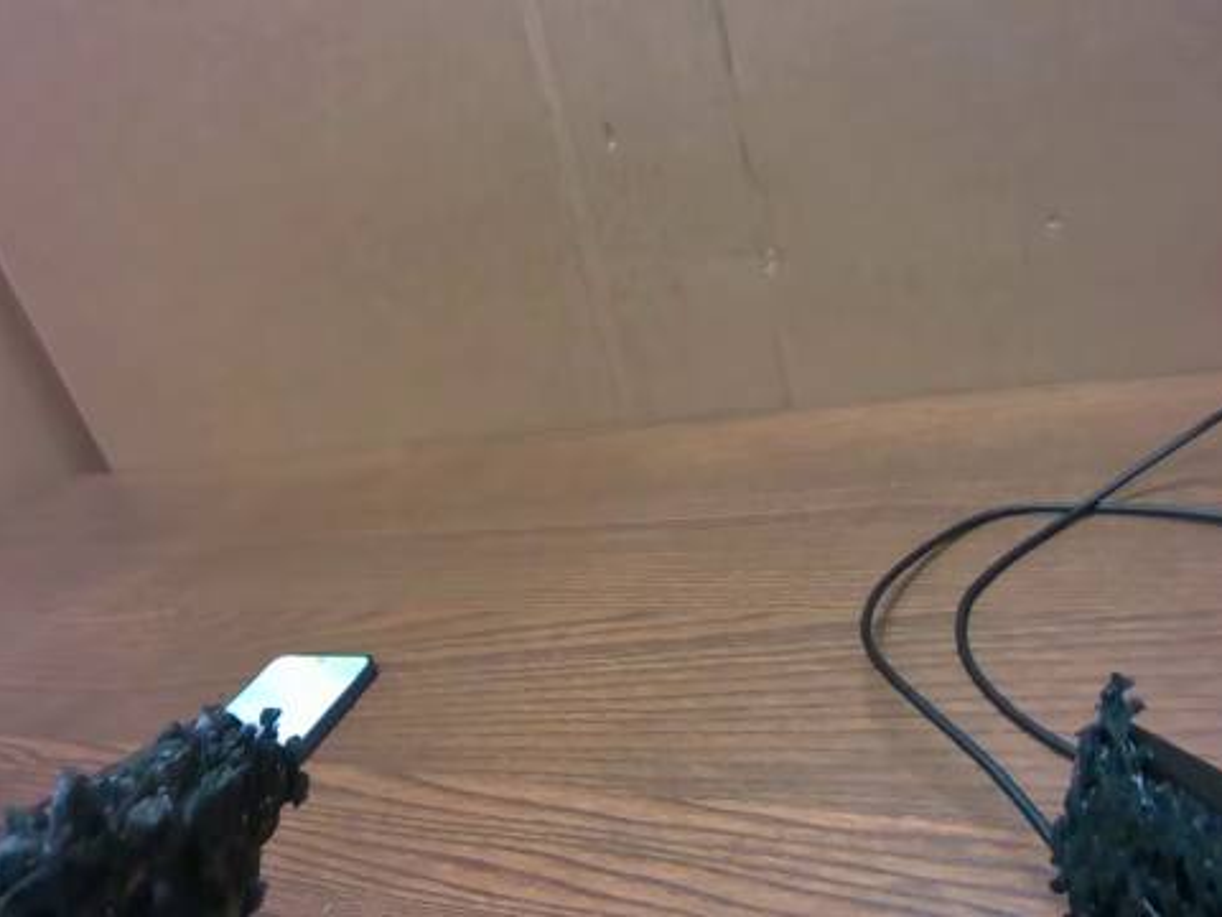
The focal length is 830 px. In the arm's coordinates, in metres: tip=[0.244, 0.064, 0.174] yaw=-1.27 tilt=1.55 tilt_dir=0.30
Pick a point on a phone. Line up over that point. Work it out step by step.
Phone: pixel (311, 686)
Where the gripper would land: below the image
Offset right in the image ≈ -0.249 m
Offset up in the image ≈ 0.277 m
Image right, in the arm's axes = (cos(yaw), sin(yaw)) = (cos(-1.27), sin(-1.27)) = (0.296, -0.955)
Image up, in the arm's axes = (-sin(yaw), cos(yaw)) = (0.955, 0.296)
Move = offset right * image right + offset up * image up = -0.249 * (0.296, -0.955) + 0.277 * (0.955, 0.296) = (0.191, 0.320) m
Goal = tip + move = (0.244, 0.064) + (0.191, 0.320) = (0.435, 0.384) m
Distance to move = sqrt(0.191^2 + 0.320^2) = 0.373 m
Lined up before the move (within 0.02 m)? 0.373 >= 0.02, so no
